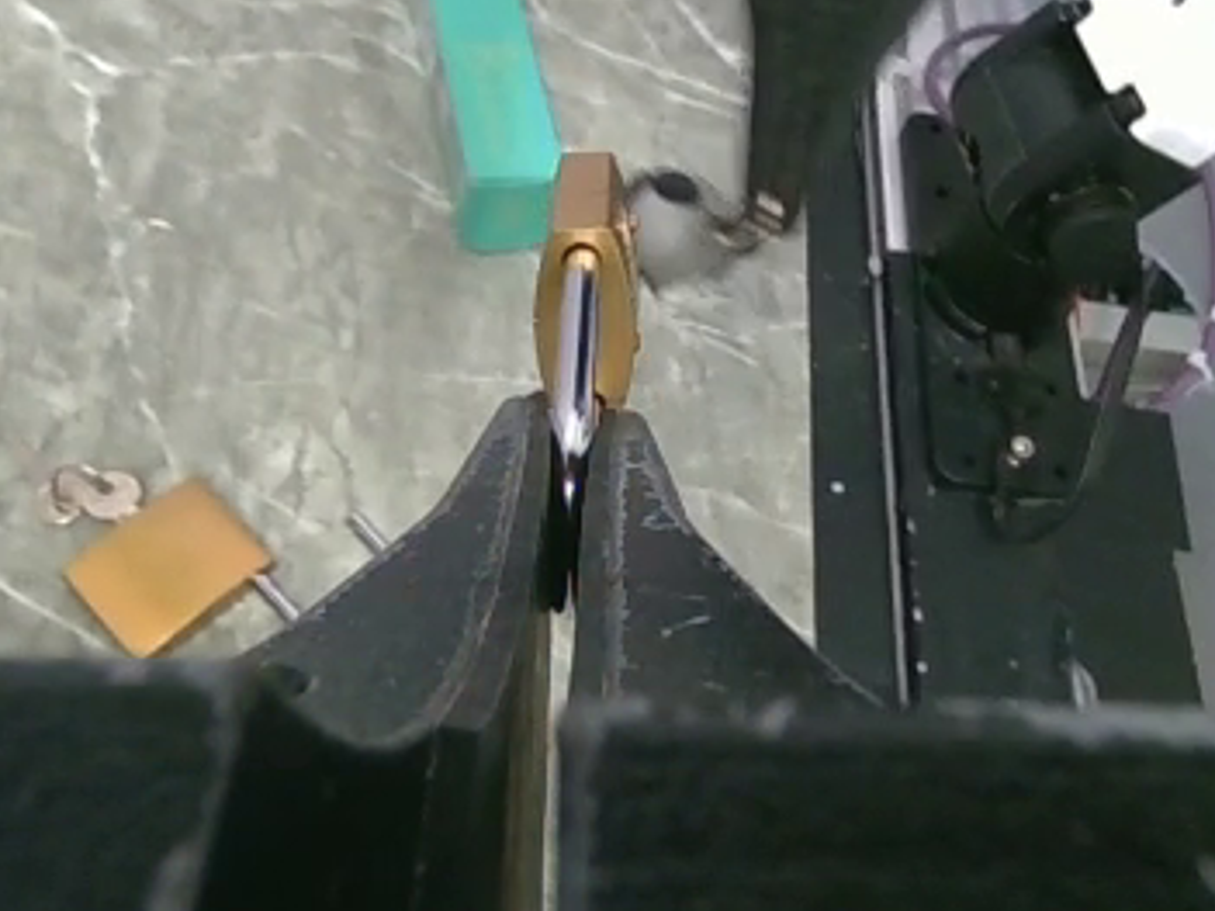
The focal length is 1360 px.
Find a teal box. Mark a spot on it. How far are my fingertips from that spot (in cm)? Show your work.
Where the fingertips would meet: pixel (585, 440), depth ≈ 14.9 cm
Teal box: pixel (500, 140), depth ≈ 55.7 cm
Ahead = object depth - fingertip depth = 55.7 - 14.9 = 40.8 cm
Right of the fingertips ≈ -5.1 cm
Down from the fingertips ≈ -7.4 cm
Total distance = √(ahead² + right² + down²) = √(40.8² + (-5.1)² + (-7.4)²) = 41.8 cm
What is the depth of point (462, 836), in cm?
5.6
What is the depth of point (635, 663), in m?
0.08
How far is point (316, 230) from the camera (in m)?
0.57
